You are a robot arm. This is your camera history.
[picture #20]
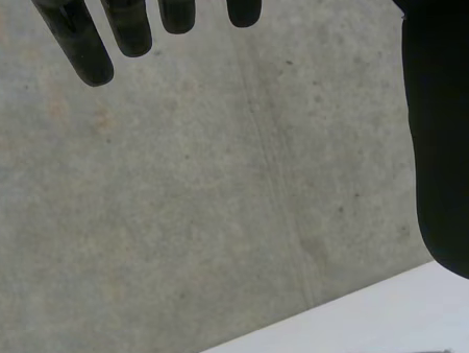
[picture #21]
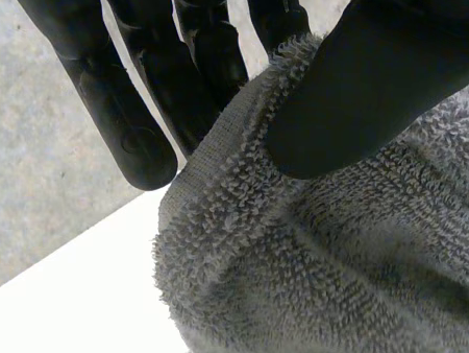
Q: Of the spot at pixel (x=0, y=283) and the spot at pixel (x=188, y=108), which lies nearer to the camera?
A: the spot at pixel (x=188, y=108)
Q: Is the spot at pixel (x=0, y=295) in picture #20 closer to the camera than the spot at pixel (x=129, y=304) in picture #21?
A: nope
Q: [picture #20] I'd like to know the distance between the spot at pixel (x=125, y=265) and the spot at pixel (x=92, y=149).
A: roughly 191 millimetres
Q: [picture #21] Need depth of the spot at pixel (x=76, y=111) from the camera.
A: roughly 679 millimetres
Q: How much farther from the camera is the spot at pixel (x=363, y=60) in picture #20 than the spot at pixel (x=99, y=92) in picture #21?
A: 600 millimetres
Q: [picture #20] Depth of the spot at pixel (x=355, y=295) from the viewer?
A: roughly 717 millimetres
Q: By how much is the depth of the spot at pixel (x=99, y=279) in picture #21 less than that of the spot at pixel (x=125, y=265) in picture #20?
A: 165 millimetres
